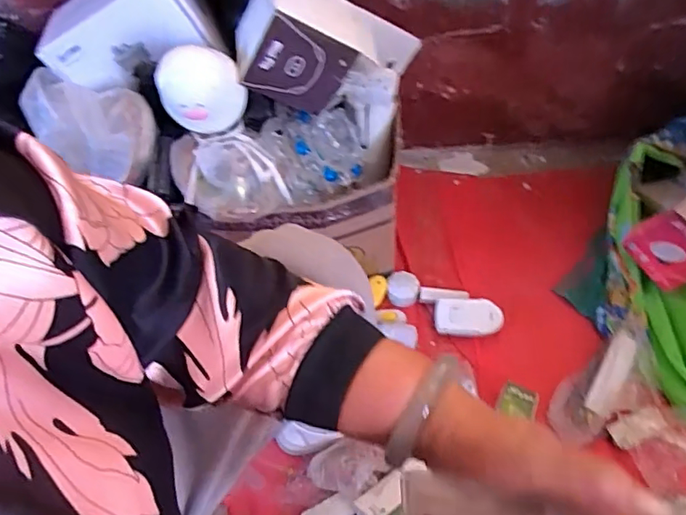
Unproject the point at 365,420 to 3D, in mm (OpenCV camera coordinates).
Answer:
(13, 94, 299)

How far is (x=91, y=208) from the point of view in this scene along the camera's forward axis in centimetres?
27.6

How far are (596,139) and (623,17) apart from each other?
264 millimetres

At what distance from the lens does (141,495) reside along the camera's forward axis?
0.280 metres

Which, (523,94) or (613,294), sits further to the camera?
(523,94)

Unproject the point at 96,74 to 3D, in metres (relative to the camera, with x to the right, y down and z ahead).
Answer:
(-0.330, -0.244, 0.751)

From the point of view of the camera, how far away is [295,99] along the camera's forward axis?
2.278 ft

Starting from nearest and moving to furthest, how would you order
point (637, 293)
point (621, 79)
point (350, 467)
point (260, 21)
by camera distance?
point (260, 21), point (350, 467), point (637, 293), point (621, 79)

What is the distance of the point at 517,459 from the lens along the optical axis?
0.798 ft

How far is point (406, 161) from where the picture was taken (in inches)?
43.58

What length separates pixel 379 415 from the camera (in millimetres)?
295

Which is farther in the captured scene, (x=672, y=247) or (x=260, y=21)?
(x=672, y=247)

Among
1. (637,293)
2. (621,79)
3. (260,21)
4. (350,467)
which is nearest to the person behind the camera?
(260,21)

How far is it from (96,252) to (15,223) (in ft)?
0.159

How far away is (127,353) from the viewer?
0.281 meters

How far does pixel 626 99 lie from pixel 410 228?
1.586ft

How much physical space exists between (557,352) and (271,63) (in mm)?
639

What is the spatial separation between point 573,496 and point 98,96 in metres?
0.741

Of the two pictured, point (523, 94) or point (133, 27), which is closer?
point (133, 27)

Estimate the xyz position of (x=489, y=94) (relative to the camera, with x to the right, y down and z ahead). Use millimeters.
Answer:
(275, -304, 993)

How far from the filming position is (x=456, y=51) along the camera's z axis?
2.968 feet

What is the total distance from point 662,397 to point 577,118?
564 millimetres

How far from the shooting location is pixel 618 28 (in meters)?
0.888
